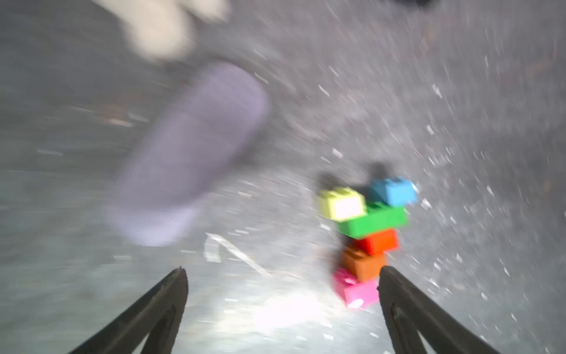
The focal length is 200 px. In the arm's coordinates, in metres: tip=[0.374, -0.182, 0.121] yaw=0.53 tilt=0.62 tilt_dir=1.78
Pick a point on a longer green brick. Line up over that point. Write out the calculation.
Longer green brick: at (375, 222)
Spot straight below the gripper: (258, 236)
Error right in the picture ≈ 0.110 m
Error up in the picture ≈ 0.013 m
Picture right, in the arm's axes = (cos(yaw), sin(yaw)) = (cos(0.53), sin(0.53)) = (0.863, 0.506)
Picture up, in the arm's axes = (-sin(yaw), cos(yaw)) = (-0.506, 0.863)
Move = error right × picture right + error up × picture up = 0.110 × (0.863, 0.506) + 0.013 × (-0.506, 0.863) = (0.088, 0.067) m
Goal = tip + move = (0.374, -0.182) + (0.088, 0.067) = (0.462, -0.115) m
Distance to move = √(0.088² + 0.067²) = 0.111 m
Lined up before the move (within 0.02 m)? 0.111 ≥ 0.02, so no
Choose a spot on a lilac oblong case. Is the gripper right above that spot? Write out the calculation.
Lilac oblong case: at (189, 153)
Spot straight below the gripper: (258, 236)
Error right in the picture ≈ -0.058 m
Error up in the picture ≈ 0.069 m
Picture right, in the arm's axes = (cos(yaw), sin(yaw)) = (cos(0.53), sin(0.53)) = (0.863, 0.506)
Picture up, in the arm's axes = (-sin(yaw), cos(yaw)) = (-0.506, 0.863)
Move = error right × picture right + error up × picture up = -0.058 × (0.863, 0.506) + 0.069 × (-0.506, 0.863) = (-0.085, 0.030) m
Goal = tip + move = (0.374, -0.182) + (-0.085, 0.030) = (0.289, -0.152) m
Distance to move = √((-0.085)² + 0.030²) = 0.090 m
Lined up (within 0.02 m)? 0.090 ≥ 0.02, so no
